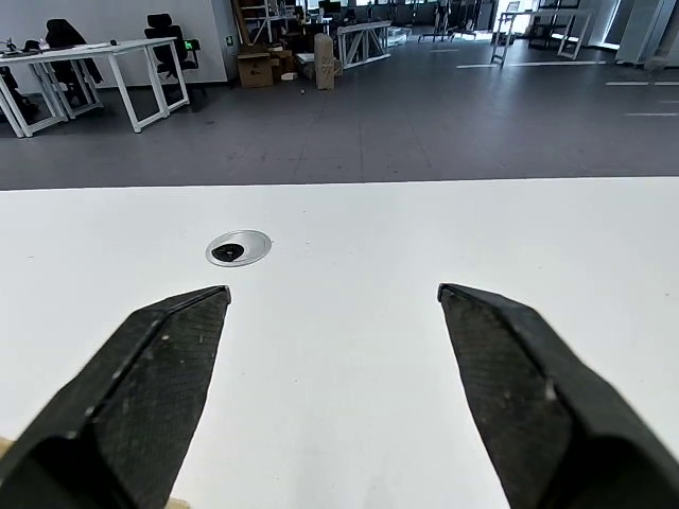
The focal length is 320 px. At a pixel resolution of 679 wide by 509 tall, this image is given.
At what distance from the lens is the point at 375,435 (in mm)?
169

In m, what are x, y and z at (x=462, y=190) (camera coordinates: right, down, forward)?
(0.146, -0.097, 0.377)

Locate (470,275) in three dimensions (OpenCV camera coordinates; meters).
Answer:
(0.109, 0.002, 0.265)

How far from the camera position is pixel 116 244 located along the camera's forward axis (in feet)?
1.036

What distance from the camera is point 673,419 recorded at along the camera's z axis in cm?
17.0

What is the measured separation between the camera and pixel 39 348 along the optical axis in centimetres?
22.2

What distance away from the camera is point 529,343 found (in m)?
0.060

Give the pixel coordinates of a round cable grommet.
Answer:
(239,249)

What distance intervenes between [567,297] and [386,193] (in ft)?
0.685

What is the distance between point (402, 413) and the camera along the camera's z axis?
0.179 meters

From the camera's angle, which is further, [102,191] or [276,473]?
[102,191]

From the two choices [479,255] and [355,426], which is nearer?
[355,426]

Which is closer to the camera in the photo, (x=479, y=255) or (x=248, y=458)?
(x=248, y=458)

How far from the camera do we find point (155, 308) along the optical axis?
0.238 feet

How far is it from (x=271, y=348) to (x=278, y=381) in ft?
0.086

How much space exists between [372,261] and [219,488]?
7.58 inches

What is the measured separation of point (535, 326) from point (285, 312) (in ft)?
0.633

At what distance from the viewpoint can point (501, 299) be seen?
0.251 feet
